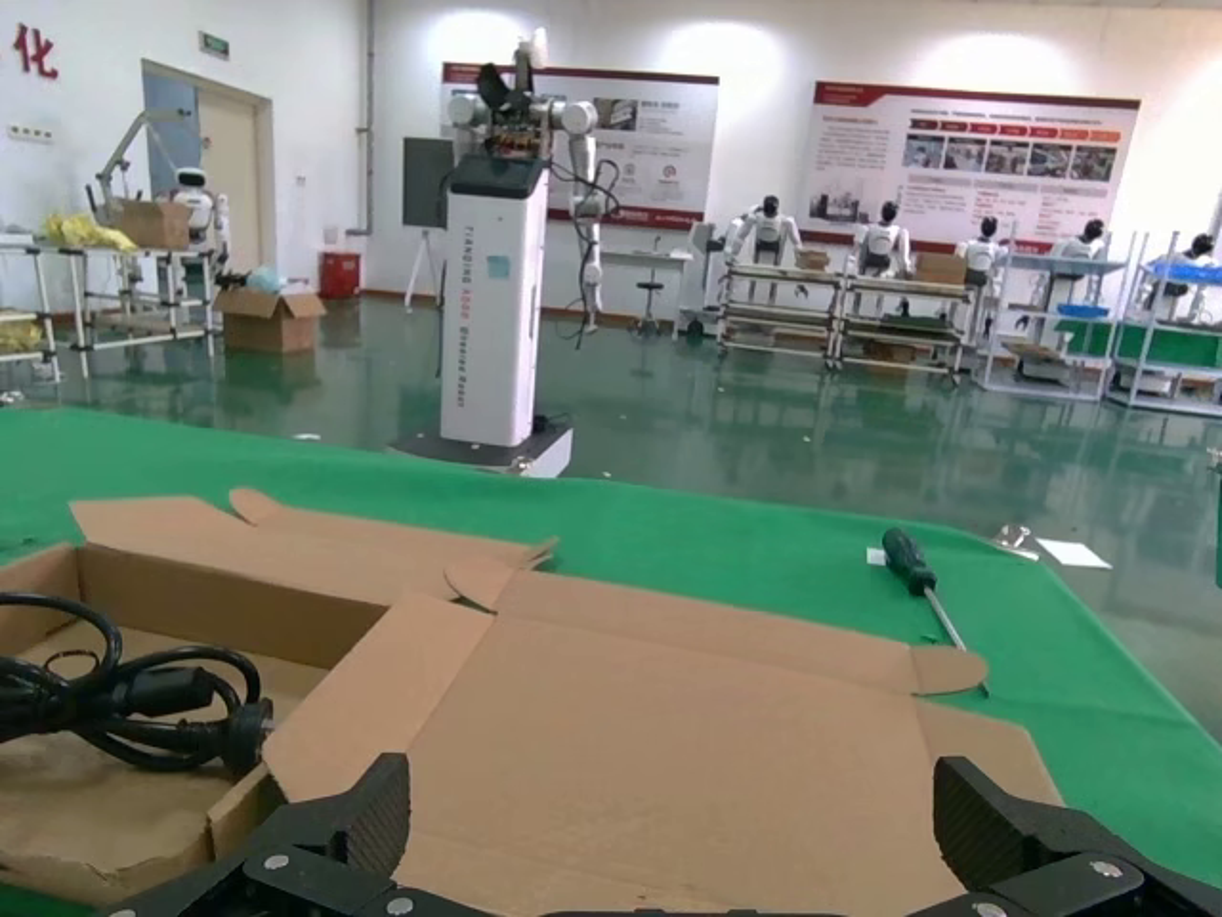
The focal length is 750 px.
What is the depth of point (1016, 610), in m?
0.625
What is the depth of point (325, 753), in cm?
31.0
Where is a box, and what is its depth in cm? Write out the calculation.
Position in the image: (270, 323)
Opposite edges: (227, 319), (318, 324)
Size in pixels = √((318 - 227)² + (324 - 319)²) = 91 px
True size ≈ 60.3 cm
Distance from the camera = focal length · true size / size in pixels = 750 · 60.3 / 91 = 497.0 cm
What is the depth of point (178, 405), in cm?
377.4
